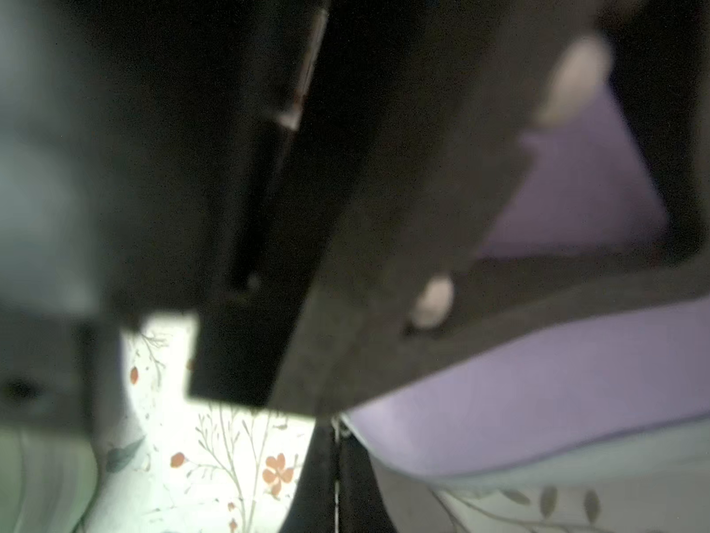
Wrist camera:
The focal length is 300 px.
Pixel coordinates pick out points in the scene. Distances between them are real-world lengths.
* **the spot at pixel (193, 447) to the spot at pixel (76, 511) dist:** 57 mm.
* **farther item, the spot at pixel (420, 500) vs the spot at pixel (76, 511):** The spot at pixel (76, 511).
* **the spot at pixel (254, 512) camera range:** 110 mm.
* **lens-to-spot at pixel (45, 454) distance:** 118 mm.
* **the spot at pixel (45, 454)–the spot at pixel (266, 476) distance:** 96 mm.
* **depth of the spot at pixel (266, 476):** 113 mm.
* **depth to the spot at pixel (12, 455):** 111 mm.
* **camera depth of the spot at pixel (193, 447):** 126 mm.
